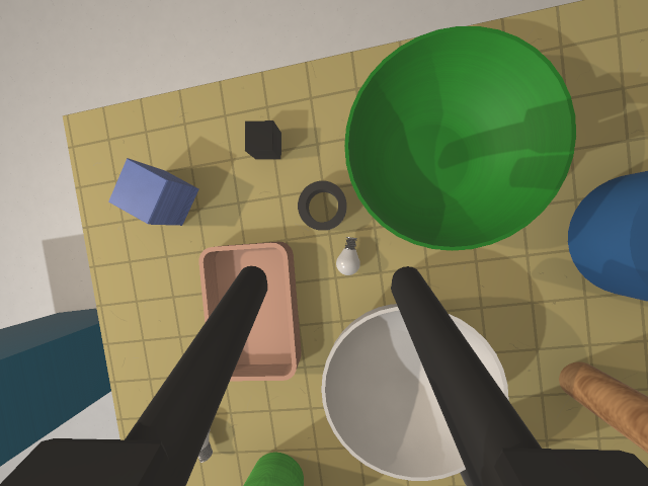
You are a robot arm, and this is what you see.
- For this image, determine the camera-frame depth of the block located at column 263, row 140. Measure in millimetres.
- 214 millimetres
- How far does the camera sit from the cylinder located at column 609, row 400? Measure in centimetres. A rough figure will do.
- 18 centimetres
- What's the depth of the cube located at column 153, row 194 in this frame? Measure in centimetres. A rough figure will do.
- 21 centimetres
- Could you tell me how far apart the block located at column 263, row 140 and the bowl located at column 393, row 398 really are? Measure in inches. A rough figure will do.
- 11 inches
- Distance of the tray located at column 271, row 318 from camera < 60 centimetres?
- yes
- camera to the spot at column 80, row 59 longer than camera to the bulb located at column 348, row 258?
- yes
